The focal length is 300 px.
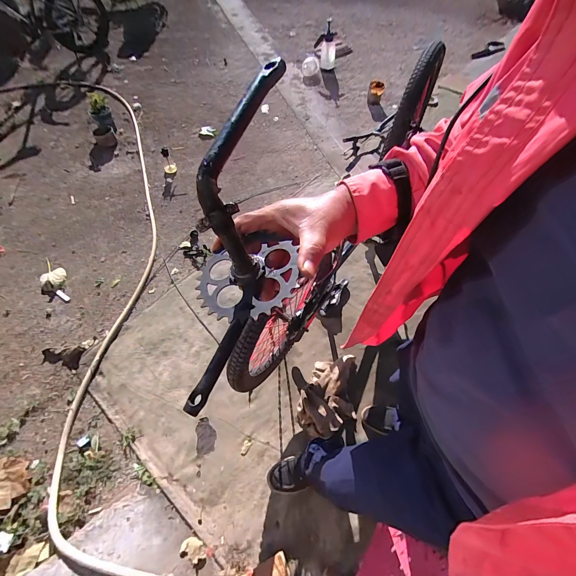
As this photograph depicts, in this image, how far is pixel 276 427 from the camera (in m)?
1.148

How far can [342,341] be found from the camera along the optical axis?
1325mm

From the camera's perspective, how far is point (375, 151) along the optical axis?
6.215 feet

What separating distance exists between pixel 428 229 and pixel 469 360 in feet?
0.370

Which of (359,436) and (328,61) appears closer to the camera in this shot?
(359,436)

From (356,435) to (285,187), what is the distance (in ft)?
4.659

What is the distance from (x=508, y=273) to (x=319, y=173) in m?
1.821

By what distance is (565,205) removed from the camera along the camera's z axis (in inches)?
6.56

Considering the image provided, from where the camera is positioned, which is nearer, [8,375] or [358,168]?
[8,375]

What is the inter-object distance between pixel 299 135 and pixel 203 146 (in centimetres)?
74.1

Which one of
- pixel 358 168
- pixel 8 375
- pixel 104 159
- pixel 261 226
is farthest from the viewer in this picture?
pixel 104 159

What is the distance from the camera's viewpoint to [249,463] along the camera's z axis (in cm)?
107.9

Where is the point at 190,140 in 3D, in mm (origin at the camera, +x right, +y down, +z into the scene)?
(-718, -1080, 2197)

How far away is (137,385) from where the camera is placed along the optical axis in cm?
122.7

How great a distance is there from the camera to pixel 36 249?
162.5 cm

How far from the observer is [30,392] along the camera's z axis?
121.4 cm

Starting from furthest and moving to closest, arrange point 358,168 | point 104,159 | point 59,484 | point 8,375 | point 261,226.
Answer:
point 104,159 → point 358,168 → point 8,375 → point 59,484 → point 261,226

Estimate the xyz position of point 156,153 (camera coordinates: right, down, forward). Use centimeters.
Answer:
(-93.4, -95.2, 212.5)

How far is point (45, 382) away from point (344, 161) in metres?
1.926

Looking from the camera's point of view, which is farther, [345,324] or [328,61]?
[328,61]

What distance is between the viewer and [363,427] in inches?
43.81

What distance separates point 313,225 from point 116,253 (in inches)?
65.50

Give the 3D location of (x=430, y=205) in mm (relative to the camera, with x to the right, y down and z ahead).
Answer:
(99, -57, 209)
